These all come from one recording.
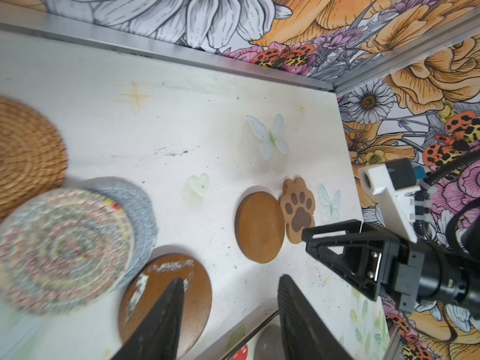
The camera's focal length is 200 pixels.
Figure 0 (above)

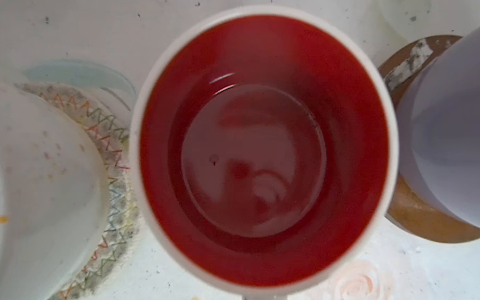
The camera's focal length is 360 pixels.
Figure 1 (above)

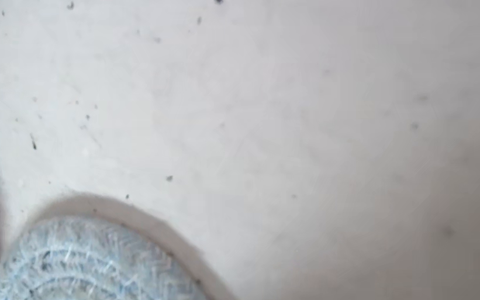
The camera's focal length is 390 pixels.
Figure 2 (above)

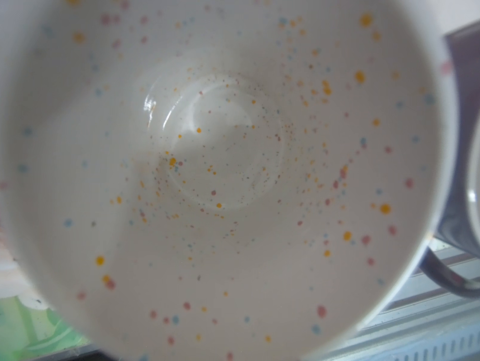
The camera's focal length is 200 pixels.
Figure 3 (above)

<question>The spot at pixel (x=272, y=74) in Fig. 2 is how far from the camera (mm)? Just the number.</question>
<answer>79</answer>
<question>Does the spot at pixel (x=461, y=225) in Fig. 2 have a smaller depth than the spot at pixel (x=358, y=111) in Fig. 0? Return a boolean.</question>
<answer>True</answer>
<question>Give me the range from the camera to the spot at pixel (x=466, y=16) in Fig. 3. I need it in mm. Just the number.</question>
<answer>141</answer>
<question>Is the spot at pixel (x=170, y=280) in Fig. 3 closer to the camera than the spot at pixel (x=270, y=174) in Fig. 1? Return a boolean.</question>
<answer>True</answer>
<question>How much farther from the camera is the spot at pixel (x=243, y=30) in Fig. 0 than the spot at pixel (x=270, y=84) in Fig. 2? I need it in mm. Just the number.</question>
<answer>244</answer>
